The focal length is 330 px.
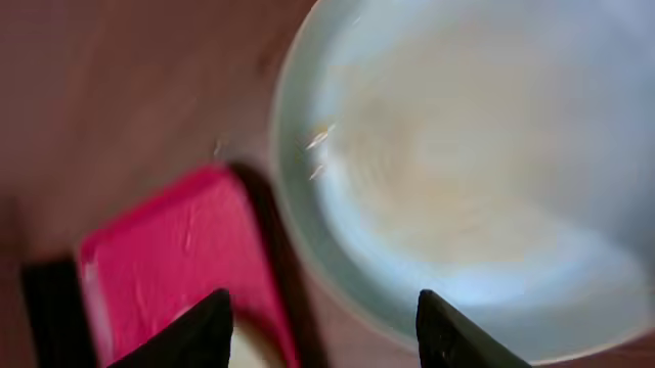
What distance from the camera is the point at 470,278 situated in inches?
6.21

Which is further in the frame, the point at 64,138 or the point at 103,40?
the point at 64,138

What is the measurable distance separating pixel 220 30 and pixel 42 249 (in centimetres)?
64.2

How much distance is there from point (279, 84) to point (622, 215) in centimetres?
17.9

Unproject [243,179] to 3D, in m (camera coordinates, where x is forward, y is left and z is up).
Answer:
(0.250, 0.061, 0.003)

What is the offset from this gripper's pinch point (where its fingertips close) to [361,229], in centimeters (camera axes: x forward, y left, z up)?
(8.6, -2.0, 0.9)

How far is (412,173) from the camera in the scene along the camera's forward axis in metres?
0.170

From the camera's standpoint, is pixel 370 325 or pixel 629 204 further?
pixel 370 325

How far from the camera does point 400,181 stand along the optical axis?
0.574ft

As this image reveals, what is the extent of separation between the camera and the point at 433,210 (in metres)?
0.166

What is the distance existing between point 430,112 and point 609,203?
0.080 meters

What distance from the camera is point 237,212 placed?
0.255 m

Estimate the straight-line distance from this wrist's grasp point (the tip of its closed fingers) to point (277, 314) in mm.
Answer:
153

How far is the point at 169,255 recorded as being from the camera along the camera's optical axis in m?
0.329

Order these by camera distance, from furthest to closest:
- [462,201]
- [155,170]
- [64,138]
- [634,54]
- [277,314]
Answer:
[64,138] → [155,170] → [277,314] → [462,201] → [634,54]

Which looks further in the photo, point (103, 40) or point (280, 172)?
point (103, 40)

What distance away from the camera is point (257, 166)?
0.240 m

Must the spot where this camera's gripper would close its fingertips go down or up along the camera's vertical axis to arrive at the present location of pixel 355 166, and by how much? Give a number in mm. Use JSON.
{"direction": "up", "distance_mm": 44}

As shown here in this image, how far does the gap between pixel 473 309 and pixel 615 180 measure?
0.080 meters

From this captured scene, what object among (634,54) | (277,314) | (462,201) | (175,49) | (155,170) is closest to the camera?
(634,54)

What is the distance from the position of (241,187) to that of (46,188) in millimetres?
534

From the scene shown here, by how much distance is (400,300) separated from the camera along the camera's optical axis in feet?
0.581

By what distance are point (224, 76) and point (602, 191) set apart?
0.236 m

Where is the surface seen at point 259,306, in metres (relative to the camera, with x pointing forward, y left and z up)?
(0.253, 0.050, -0.094)

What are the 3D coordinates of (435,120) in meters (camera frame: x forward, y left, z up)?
(0.160, -0.054, 0.030)

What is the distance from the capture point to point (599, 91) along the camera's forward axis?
12.3cm

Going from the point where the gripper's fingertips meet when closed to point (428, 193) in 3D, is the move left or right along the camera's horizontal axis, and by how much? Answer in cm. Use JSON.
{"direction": "right", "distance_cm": 5.2}
